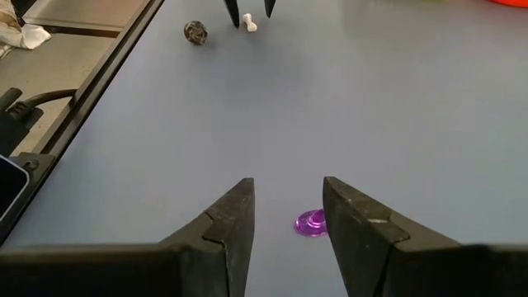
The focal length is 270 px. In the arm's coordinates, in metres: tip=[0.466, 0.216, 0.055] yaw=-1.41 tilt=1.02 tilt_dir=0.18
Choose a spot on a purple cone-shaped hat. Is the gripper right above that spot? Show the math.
Purple cone-shaped hat: at (312, 223)
Where the gripper would land: (284, 234)
Gap right in the picture ≈ 0.015 m
Gap up in the picture ≈ 0.006 m
Picture right, in the arm's axes = (cos(yaw), sin(yaw)) = (cos(-1.41), sin(-1.41)) = (0.160, -0.987)
Picture up, in the arm's axes = (-sin(yaw), cos(yaw)) = (0.987, 0.160)
Move = gap right × picture right + gap up × picture up = 0.015 × (0.160, -0.987) + 0.006 × (0.987, 0.160) = (0.008, -0.014) m
Goal = tip + move = (0.466, 0.216) + (0.008, -0.014) = (0.474, 0.202) m
Length of the move = √(0.008² + (-0.014)²) = 0.016 m
Lined up (within 0.02 m)? 0.016 < 0.02, so yes
